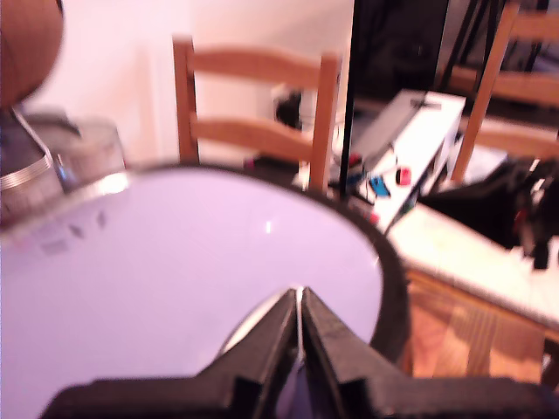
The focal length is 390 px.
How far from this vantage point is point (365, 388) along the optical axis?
56 millimetres

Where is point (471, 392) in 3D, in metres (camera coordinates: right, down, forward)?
(0.025, 0.025, 0.054)

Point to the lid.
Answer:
(175, 289)

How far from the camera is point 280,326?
4.02 inches

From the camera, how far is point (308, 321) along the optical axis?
106mm

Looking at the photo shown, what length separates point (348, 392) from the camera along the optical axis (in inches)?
2.66

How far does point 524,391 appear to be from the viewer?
54 millimetres

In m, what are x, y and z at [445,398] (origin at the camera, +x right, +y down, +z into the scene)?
(0.022, 0.025, 0.053)

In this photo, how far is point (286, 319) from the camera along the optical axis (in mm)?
106

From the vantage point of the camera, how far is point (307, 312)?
110mm

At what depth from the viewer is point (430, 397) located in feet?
0.174
